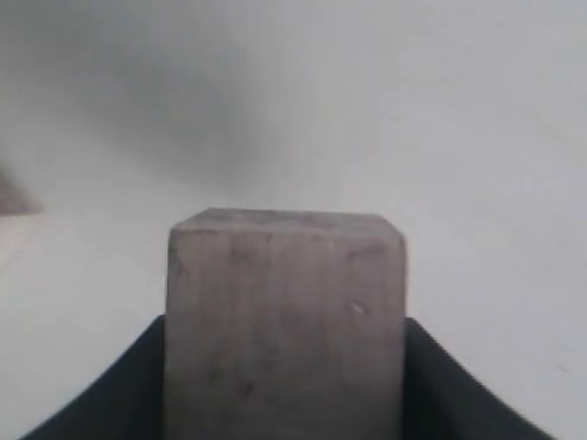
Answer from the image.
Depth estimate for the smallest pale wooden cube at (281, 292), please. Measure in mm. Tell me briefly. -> 87 millimetres.
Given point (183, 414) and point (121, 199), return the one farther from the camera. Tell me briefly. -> Point (121, 199) lies farther out.
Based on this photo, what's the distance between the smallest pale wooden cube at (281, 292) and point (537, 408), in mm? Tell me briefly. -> I'd say 111 millimetres.
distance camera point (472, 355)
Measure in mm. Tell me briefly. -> The camera is 169 millimetres from point (472, 355).
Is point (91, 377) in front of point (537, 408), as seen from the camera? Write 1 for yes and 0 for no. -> 0
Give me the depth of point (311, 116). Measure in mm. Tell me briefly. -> Point (311, 116) sits about 174 millimetres away.
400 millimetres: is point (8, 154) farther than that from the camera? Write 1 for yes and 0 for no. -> 0
